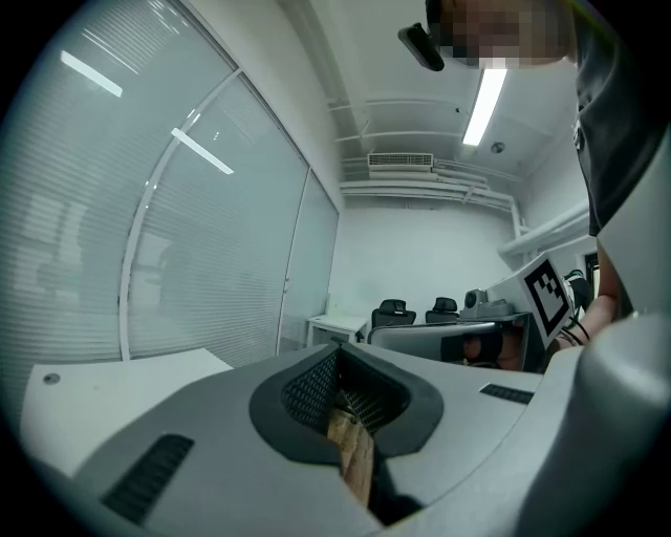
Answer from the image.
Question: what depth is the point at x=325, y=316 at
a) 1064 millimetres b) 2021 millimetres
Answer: b) 2021 millimetres

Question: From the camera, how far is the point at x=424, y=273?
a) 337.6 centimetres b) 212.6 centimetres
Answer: b) 212.6 centimetres

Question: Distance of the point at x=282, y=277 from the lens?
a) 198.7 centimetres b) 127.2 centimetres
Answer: b) 127.2 centimetres

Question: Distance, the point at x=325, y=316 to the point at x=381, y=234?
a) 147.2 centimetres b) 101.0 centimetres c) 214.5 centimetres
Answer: a) 147.2 centimetres

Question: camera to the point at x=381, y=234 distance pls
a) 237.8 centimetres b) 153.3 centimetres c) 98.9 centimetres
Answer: a) 237.8 centimetres

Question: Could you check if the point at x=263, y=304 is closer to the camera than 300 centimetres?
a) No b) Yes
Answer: b) Yes

